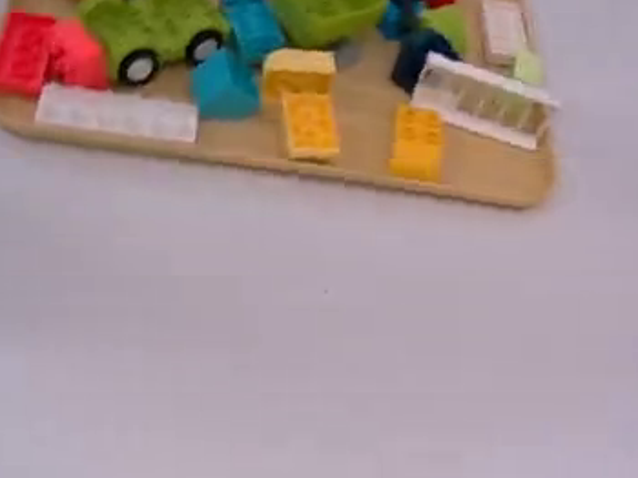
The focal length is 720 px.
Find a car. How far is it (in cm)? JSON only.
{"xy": [168, 24], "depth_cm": 46.8}
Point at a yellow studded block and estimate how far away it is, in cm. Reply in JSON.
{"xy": [310, 128], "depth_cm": 45.2}
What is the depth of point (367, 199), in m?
0.464
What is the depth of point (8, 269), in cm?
39.0
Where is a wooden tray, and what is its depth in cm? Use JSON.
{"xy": [485, 170], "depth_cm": 49.4}
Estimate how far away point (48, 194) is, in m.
0.417
